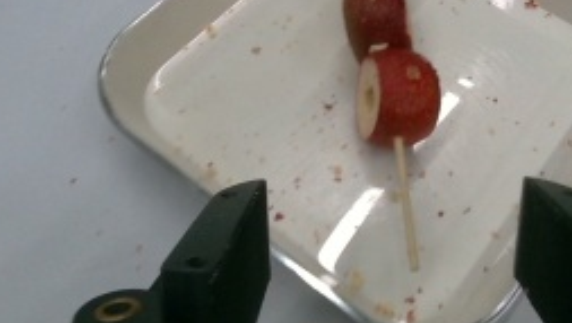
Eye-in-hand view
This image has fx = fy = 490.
Quick one: how much further out is point <220, 12> than the dish at <543, 86>?
Roughly 2.6 centimeters farther from the camera.
Estimate how far from the lens point <536, 7> is.
Somewhere near 18.5 centimeters.
How far is point <120, 229> from me, looking through this camera?
Around 16.2 centimeters.
Given 30 centimeters, is point <414, 59> nearer the camera than that?
Yes.
